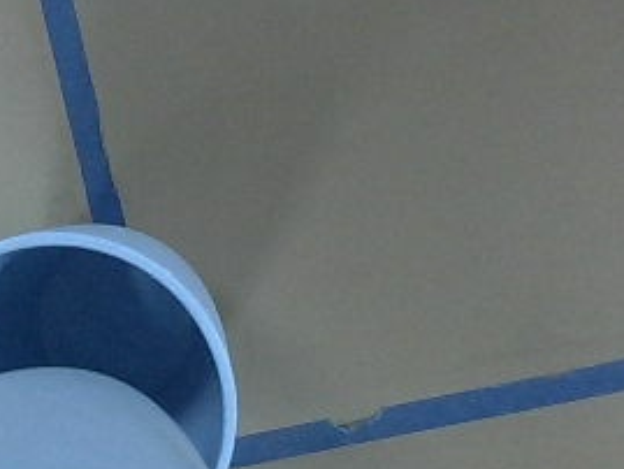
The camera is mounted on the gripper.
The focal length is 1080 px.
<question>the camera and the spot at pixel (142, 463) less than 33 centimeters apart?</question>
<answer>yes</answer>
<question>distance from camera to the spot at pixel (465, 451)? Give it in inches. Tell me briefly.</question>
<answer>In camera coordinates, the spot at pixel (465, 451) has a depth of 13.5 inches.</answer>
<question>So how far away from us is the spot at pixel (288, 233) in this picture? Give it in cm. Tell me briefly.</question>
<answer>Measured from the camera, the spot at pixel (288, 233) is 33.3 centimeters away.</answer>
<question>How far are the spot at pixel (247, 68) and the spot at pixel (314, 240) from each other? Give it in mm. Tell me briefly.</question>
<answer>The spot at pixel (247, 68) and the spot at pixel (314, 240) are 56 millimeters apart.</answer>
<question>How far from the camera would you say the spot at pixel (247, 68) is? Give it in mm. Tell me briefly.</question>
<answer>The spot at pixel (247, 68) has a depth from the camera of 326 millimeters.</answer>
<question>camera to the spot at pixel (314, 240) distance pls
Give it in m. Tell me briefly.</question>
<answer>The distance from the camera to the spot at pixel (314, 240) is 0.333 meters.</answer>
